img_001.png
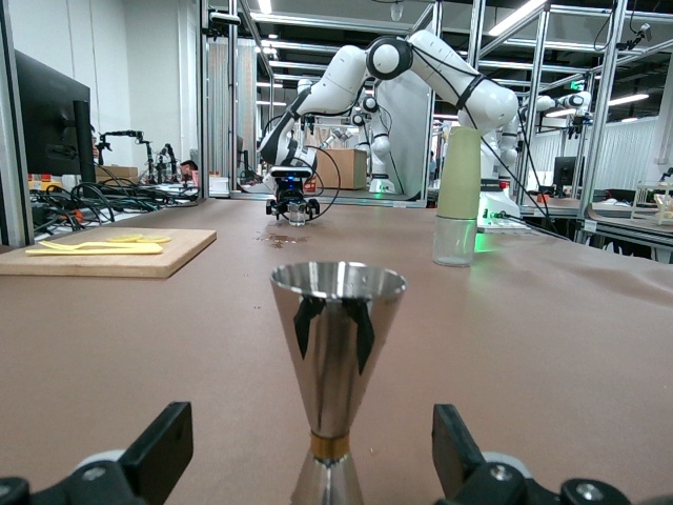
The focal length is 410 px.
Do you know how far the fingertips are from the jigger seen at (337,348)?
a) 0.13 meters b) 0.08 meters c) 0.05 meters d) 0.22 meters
c
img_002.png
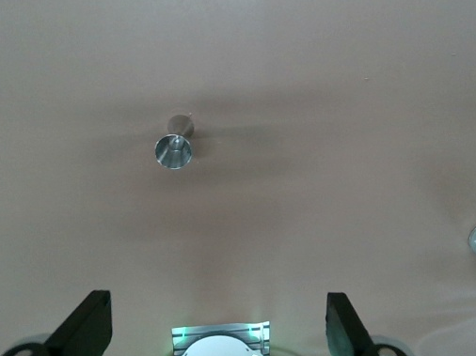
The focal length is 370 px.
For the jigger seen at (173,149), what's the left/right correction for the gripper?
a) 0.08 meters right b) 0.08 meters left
b
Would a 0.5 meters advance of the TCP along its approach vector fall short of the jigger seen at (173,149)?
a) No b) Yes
a
